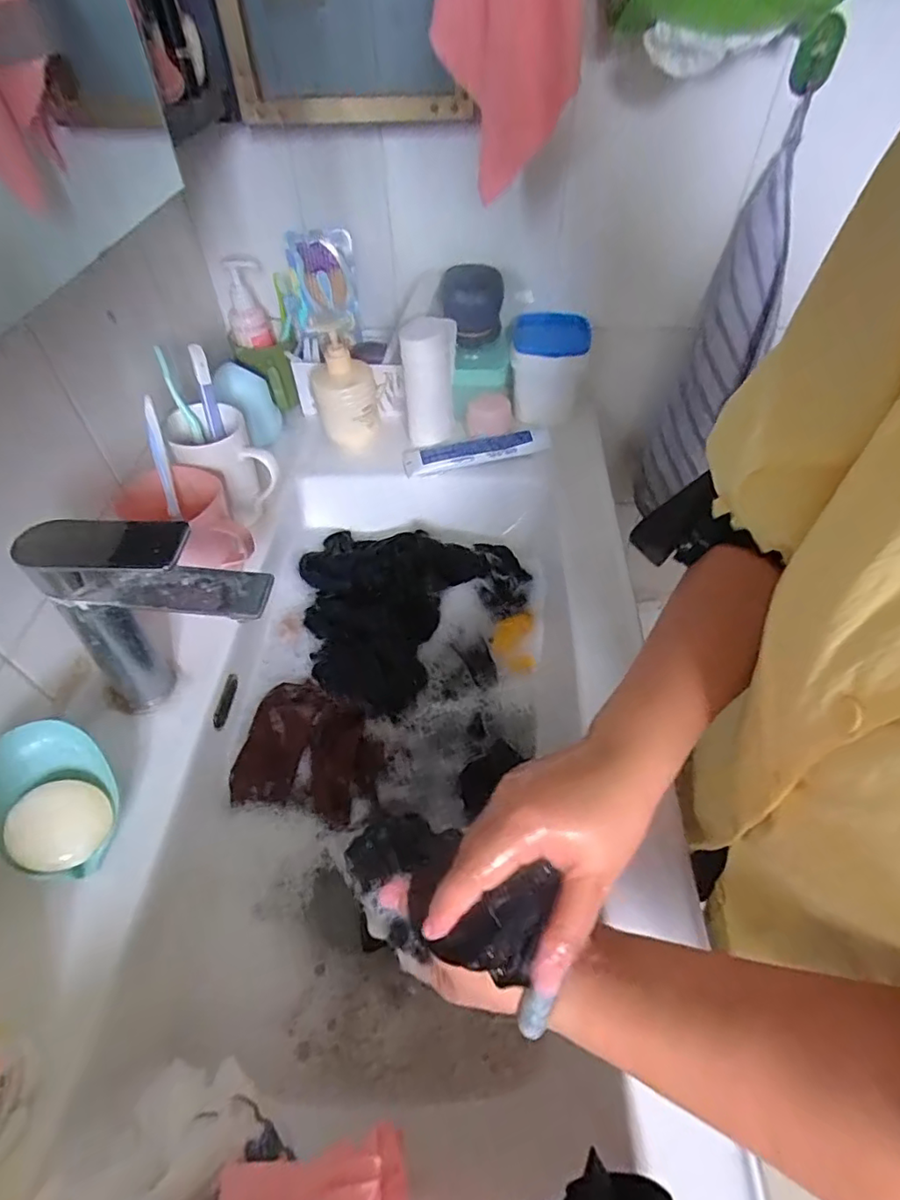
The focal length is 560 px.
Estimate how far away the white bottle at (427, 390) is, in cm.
68.6
